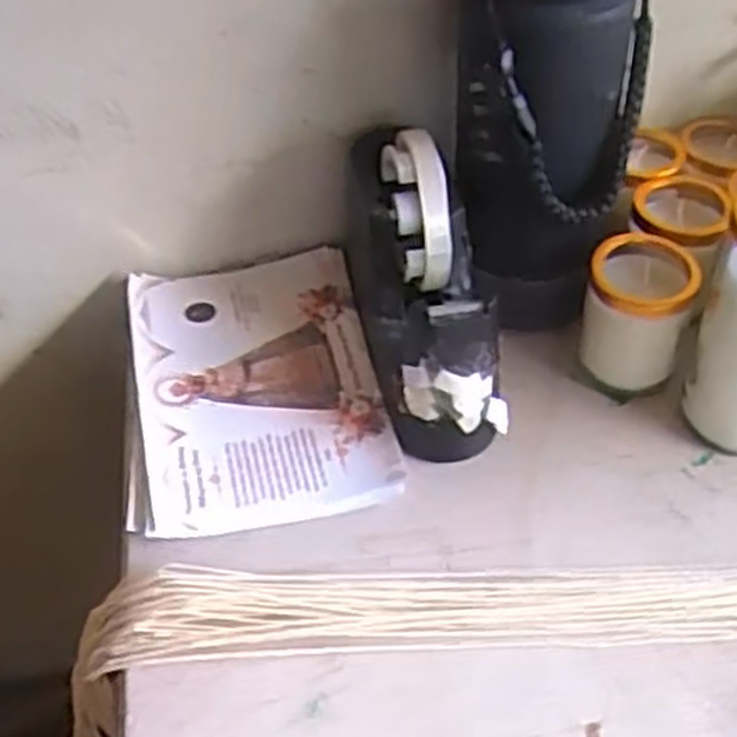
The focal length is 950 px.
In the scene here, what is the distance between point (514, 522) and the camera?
49.9 cm

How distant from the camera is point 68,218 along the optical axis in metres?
0.63

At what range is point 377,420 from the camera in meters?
0.55

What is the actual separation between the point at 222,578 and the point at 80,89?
0.967ft

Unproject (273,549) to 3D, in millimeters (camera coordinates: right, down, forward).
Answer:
(-48, 95, 496)

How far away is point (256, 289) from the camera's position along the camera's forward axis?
653 mm

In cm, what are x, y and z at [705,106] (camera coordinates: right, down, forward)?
(23.8, -18.4, 66.1)

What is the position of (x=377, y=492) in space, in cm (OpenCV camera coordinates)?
(0.5, 6.7, 51.5)

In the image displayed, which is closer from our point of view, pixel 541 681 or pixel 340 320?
pixel 541 681

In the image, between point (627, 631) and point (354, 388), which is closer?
point (627, 631)

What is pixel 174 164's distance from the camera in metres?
0.62

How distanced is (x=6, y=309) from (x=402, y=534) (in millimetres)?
337

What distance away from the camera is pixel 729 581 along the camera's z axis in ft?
1.54

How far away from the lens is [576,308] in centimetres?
59.4

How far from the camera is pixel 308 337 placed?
61.5 cm

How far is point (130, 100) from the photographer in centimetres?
57.6

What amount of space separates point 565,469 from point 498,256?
0.442 feet

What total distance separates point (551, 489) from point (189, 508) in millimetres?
196

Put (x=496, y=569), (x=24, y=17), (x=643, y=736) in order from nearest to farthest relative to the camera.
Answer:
(x=643, y=736), (x=496, y=569), (x=24, y=17)

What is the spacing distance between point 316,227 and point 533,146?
0.21 metres

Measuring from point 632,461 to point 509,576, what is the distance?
10.9cm

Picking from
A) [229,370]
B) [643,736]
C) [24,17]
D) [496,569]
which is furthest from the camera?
[229,370]

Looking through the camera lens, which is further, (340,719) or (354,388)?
(354,388)
